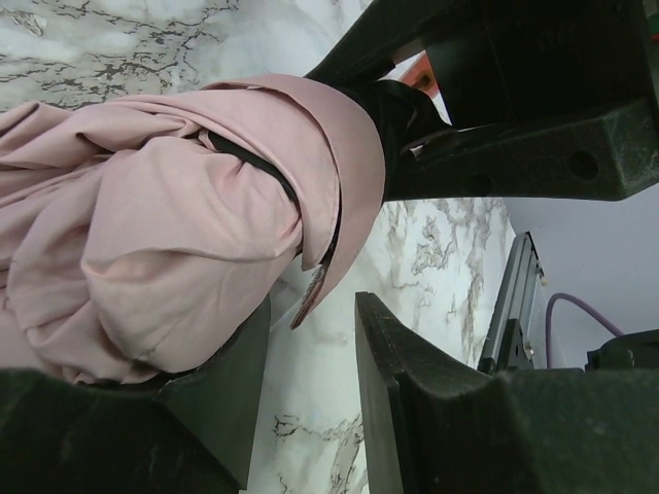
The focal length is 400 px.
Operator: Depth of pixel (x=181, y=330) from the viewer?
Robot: 2.7 inches
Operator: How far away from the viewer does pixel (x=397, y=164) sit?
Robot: 5.6 inches
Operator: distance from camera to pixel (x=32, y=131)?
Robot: 3.2 inches
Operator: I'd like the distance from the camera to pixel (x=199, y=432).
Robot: 2.6 inches
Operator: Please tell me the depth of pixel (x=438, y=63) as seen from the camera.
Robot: 6.5 inches
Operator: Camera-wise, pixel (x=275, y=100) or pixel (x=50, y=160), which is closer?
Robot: pixel (x=50, y=160)
